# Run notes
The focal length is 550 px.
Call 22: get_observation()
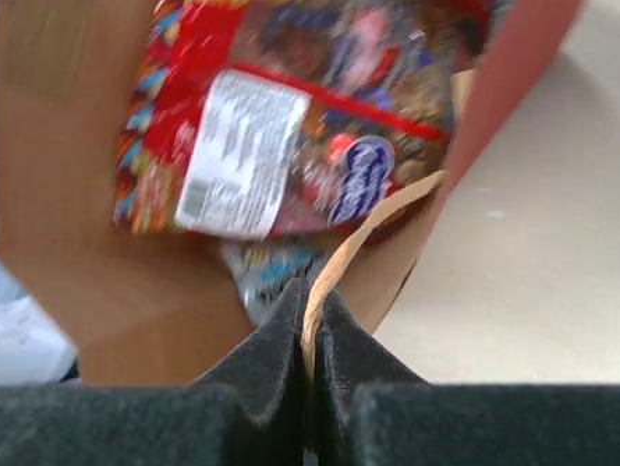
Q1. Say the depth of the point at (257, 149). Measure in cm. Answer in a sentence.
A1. Seen from the camera, the point at (257, 149) lies at a depth of 28.4 cm.

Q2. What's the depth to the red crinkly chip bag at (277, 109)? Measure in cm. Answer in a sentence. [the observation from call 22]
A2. Along the camera's viewing axis, the red crinkly chip bag at (277, 109) is 28.4 cm out.

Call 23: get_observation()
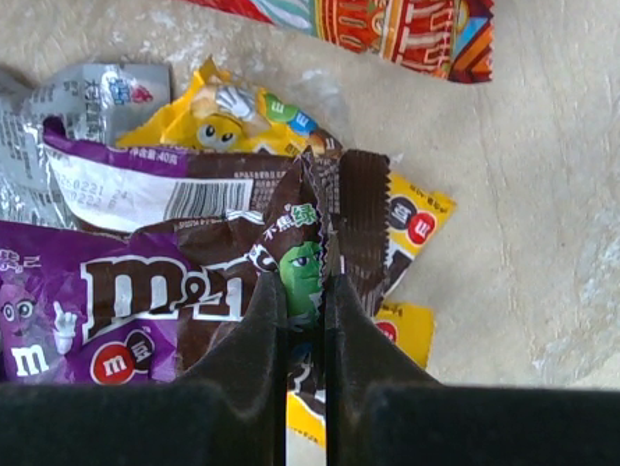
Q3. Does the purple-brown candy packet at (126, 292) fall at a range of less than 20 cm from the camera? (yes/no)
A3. yes

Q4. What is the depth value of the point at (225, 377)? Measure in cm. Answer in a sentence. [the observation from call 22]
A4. The z-distance from the camera to the point at (225, 377) is 8.3 cm.

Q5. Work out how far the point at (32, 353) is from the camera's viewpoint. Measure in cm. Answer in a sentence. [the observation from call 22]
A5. The camera sees the point at (32, 353) at a depth of 44.3 cm.

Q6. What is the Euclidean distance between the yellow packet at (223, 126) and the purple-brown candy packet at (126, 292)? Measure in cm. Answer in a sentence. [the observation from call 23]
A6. The actual distance between the yellow packet at (223, 126) and the purple-brown candy packet at (126, 292) is close to 7.6 cm.

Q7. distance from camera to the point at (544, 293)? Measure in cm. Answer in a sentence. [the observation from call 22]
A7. The camera sees the point at (544, 293) at a depth of 41.6 cm.

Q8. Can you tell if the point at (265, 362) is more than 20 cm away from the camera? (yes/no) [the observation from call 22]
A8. no

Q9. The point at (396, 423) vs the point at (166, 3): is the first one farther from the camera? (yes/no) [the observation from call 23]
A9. no

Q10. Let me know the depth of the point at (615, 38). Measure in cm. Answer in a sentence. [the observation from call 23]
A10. The camera sees the point at (615, 38) at a depth of 19.4 cm.

